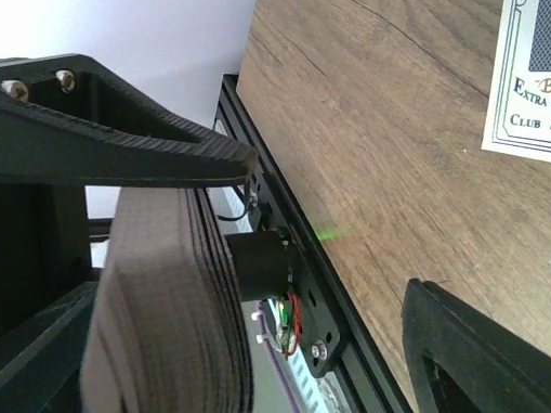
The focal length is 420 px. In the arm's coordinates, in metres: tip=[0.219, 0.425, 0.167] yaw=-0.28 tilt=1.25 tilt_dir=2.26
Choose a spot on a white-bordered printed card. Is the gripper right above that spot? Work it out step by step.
White-bordered printed card: pixel (542, 114)
Spot straight below the gripper: right of the image
Offset right in the image ≈ -0.019 m
Offset up in the image ≈ 0.059 m
Image right, in the arm's axes = (cos(yaw), sin(yaw)) = (cos(-0.28), sin(-0.28)) = (0.961, -0.276)
Image up, in the arm's axes = (-sin(yaw), cos(yaw)) = (0.276, 0.961)
Move = offset right × image right + offset up × image up = -0.019 × (0.961, -0.276) + 0.059 × (0.276, 0.961) = (-0.002, 0.062) m
New position = tip + move = (0.219, 0.425) + (-0.002, 0.062) = (0.217, 0.487) m
Length of the move = √((-0.002)² + 0.062²) = 0.062 m
Lined up (within 0.02 m)? 0.062 ≥ 0.02, so no
